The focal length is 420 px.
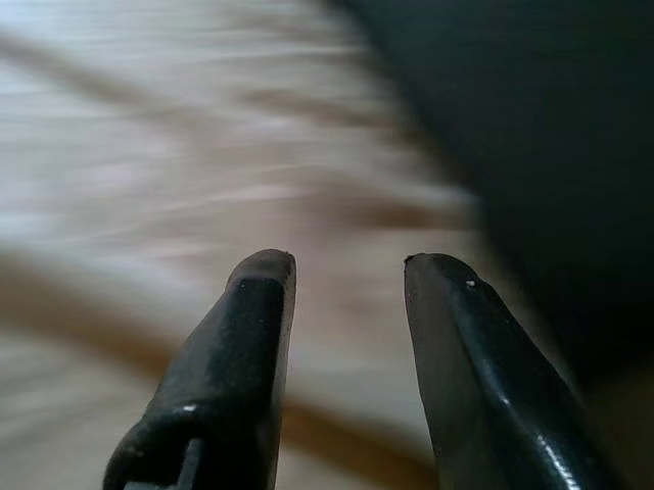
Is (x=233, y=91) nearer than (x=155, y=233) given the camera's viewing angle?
No

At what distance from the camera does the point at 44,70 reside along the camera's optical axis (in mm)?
234

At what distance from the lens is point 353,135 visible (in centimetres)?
24.1

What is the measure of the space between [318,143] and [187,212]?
8.4 cm

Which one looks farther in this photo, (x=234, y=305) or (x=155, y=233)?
(x=155, y=233)

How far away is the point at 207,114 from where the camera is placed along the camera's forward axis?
9.05 inches

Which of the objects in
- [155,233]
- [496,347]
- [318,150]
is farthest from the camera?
[318,150]

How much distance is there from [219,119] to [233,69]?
0.054m

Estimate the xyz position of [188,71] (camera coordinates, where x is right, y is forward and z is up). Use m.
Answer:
(-0.086, 0.253, 0.104)

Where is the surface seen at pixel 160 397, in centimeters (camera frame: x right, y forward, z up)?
(-2.3, 5.7, -2.2)

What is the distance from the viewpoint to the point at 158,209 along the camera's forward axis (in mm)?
181

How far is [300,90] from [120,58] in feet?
0.366

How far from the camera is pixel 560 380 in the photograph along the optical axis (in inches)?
2.29

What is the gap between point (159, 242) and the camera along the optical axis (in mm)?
167

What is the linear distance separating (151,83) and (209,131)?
55 mm

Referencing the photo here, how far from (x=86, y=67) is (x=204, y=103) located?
0.246 ft

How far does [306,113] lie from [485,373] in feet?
0.690

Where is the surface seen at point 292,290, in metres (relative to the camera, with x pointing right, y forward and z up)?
(-0.007, 0.082, -0.010)

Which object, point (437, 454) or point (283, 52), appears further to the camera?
point (283, 52)

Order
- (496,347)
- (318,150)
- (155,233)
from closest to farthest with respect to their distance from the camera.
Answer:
(496,347) → (155,233) → (318,150)

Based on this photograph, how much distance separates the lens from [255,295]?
0.226 feet

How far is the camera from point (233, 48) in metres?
0.279

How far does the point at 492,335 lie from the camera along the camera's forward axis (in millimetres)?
64
